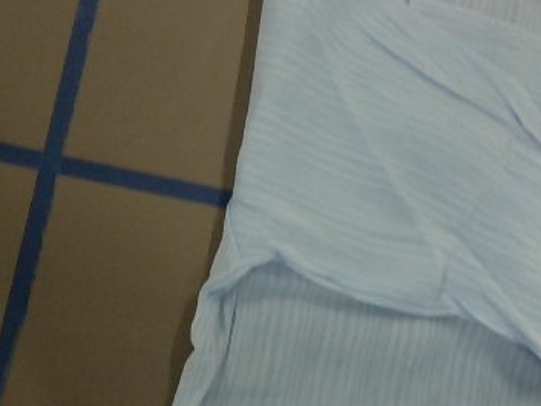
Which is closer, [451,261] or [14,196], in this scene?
[14,196]

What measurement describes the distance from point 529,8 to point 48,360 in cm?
33.7

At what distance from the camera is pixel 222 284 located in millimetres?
349

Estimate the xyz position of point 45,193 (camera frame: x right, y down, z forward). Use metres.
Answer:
(-0.109, -0.004, 0.345)

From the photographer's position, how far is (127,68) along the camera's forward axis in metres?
0.37

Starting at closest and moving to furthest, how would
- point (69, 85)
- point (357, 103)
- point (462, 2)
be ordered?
point (69, 85), point (357, 103), point (462, 2)

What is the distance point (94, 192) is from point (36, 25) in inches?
3.64

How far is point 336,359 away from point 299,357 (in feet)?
0.06

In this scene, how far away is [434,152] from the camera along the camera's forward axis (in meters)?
0.40

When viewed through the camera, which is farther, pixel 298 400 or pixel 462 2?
pixel 462 2

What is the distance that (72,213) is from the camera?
0.35 meters

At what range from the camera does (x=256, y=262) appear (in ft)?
1.17

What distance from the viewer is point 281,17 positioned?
396 millimetres

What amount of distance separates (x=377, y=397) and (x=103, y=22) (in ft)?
0.78

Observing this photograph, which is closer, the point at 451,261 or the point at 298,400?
the point at 298,400

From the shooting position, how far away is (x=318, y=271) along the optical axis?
1.189ft

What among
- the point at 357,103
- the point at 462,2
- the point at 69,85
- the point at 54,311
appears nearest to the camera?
the point at 54,311

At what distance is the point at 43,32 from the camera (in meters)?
0.37

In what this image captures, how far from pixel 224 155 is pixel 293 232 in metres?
0.05

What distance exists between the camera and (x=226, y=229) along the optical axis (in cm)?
35.8

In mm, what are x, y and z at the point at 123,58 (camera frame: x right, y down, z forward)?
(-76, -74, 372)

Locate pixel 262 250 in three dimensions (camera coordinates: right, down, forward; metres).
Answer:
(-0.004, 0.024, 0.359)

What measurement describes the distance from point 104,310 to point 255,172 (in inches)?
4.05
